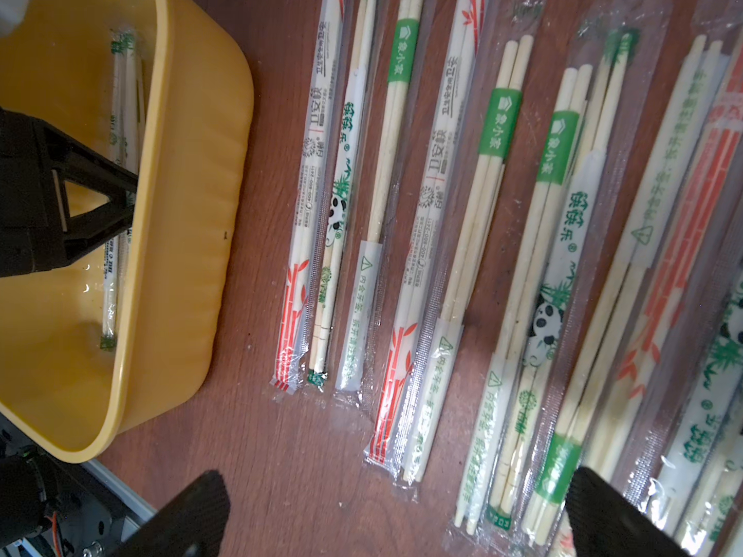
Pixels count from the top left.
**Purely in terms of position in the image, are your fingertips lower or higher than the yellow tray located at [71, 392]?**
lower

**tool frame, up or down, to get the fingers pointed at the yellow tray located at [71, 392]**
down

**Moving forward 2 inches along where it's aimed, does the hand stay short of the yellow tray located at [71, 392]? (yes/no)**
yes

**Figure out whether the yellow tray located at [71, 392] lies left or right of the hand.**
left

